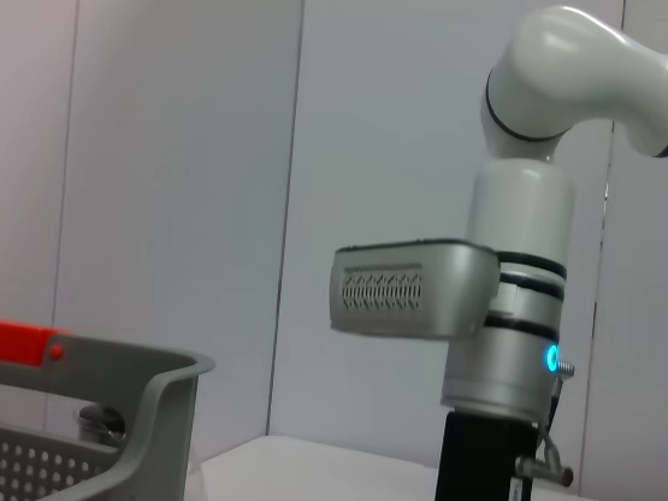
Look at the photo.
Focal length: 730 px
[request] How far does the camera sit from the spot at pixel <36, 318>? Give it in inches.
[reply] Roughly 23.5 in from the viewpoint.
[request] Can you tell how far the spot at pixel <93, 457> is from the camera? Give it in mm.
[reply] Depth: 429 mm.
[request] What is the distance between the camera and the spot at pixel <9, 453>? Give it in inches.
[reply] The spot at pixel <9, 453> sits about 17.8 in away.
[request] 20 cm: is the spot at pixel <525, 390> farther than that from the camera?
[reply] Yep.
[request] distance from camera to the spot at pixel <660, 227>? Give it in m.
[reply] Roughly 0.830 m.
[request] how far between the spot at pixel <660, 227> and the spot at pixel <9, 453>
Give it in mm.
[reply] Just about 696 mm.
